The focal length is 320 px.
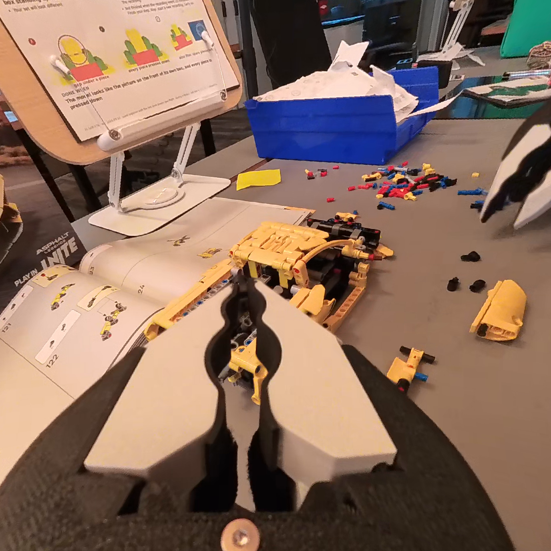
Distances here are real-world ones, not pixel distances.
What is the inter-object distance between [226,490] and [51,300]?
25.6cm

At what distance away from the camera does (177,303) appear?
10.11 inches

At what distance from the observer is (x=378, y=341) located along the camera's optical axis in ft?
0.865

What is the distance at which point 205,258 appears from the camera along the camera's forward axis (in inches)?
14.64

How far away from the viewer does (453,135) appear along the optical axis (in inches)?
25.91

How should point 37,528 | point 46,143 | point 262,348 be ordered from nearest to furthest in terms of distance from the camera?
point 37,528
point 262,348
point 46,143

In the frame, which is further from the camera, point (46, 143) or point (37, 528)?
point (46, 143)

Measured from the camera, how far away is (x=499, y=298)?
0.880 feet

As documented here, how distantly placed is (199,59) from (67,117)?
0.224 m

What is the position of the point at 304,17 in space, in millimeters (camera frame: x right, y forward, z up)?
(104, 1489, 1023)

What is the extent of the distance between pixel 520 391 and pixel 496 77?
3.532 ft

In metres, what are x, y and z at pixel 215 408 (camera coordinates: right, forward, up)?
(-0.014, 0.071, -0.032)

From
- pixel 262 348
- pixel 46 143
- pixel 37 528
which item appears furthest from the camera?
pixel 46 143

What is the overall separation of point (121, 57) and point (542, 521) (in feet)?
1.882

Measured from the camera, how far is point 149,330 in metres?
0.250

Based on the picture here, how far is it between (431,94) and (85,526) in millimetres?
780

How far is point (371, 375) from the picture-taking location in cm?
8.5

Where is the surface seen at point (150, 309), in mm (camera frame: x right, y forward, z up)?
(-110, 271, -33)

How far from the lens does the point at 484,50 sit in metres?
1.471

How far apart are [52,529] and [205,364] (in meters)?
0.046

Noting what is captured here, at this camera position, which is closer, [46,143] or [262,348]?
[262,348]

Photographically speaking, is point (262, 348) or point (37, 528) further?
point (262, 348)

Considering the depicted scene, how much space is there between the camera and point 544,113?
1.195ft
